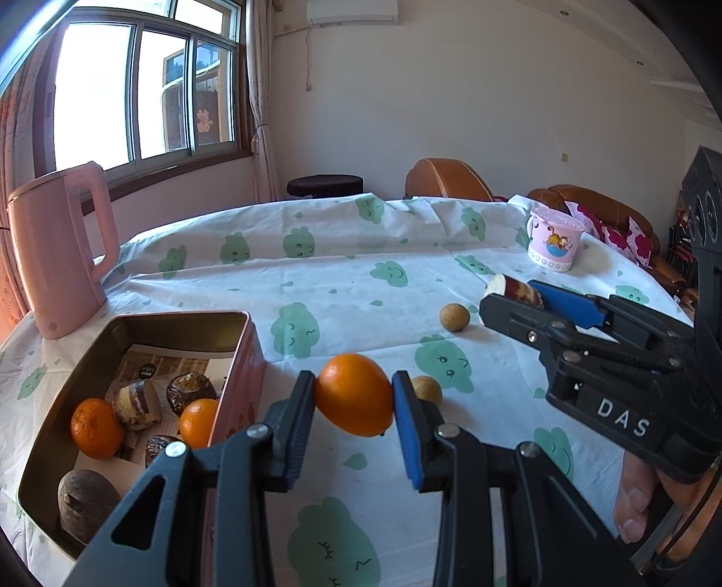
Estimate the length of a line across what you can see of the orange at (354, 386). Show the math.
Physical size ~ 3.6 cm
Edges: (354, 353), (354, 435)
Size in the image = 435 - 353 = 82 px
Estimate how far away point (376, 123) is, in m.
1.976
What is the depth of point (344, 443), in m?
0.154
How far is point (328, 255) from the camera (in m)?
0.370
